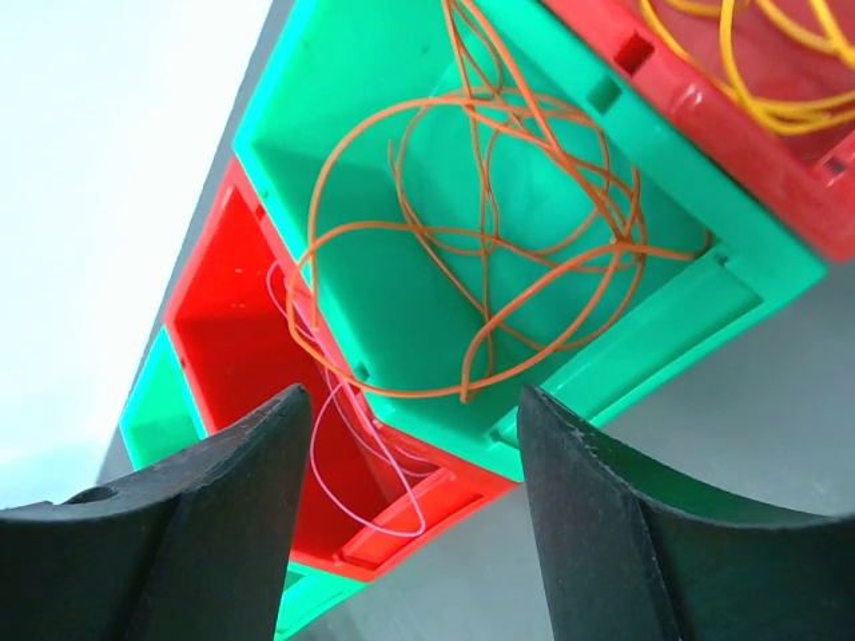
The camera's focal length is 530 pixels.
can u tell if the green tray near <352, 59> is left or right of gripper Left.
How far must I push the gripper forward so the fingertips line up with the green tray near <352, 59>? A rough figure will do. 0.14 m.
